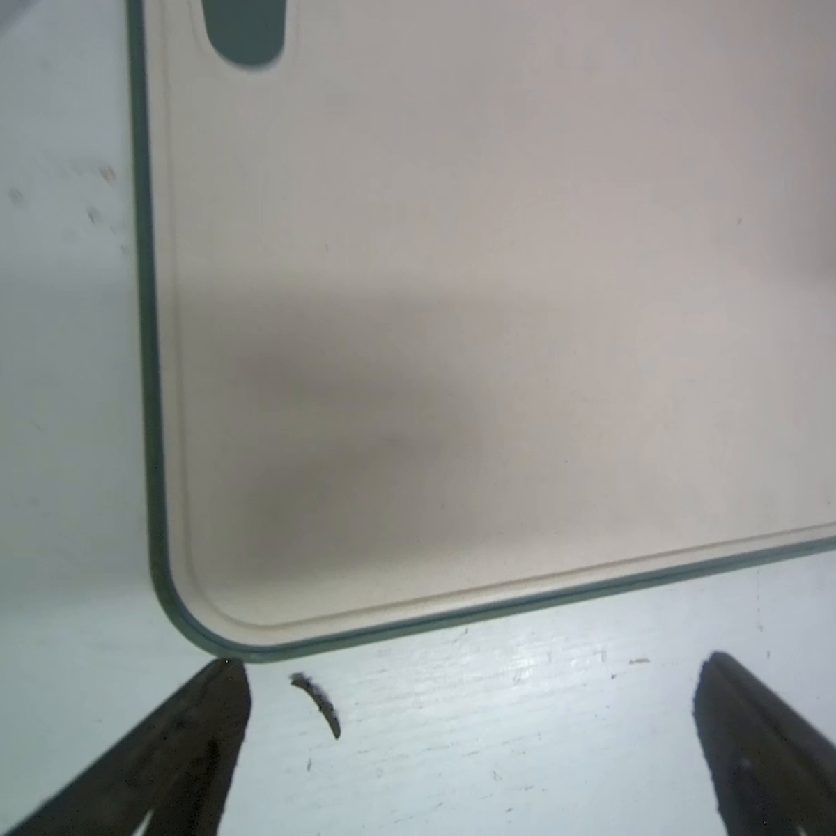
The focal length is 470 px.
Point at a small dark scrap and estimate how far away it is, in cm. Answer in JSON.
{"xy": [302, 683], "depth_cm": 16.3}
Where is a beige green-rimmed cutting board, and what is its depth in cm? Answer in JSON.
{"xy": [515, 329], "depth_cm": 18.9}
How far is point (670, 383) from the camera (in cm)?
20.6
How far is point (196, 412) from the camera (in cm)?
15.8
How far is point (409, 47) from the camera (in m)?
0.19
